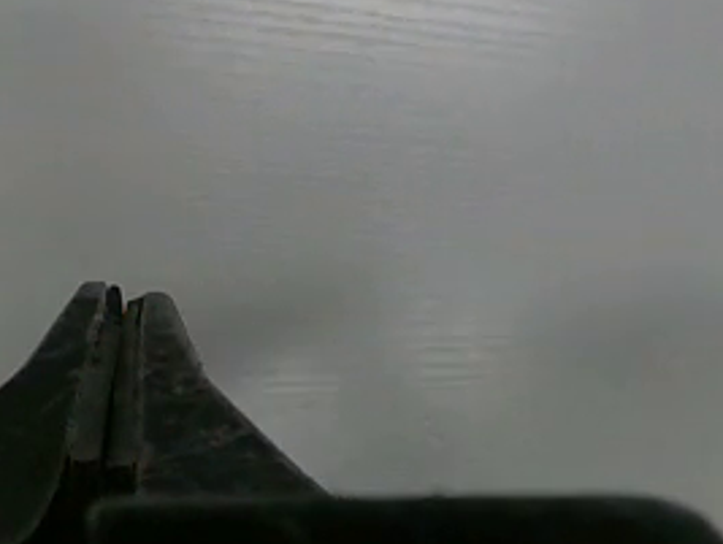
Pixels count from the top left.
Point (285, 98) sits 33.0 cm from the camera.
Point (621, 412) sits 40.3 cm from the camera.
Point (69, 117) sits 30.6 cm from the camera.
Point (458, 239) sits 36.3 cm from the camera.
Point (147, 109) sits 31.4 cm from the camera.
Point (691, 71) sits 38.3 cm from the camera.
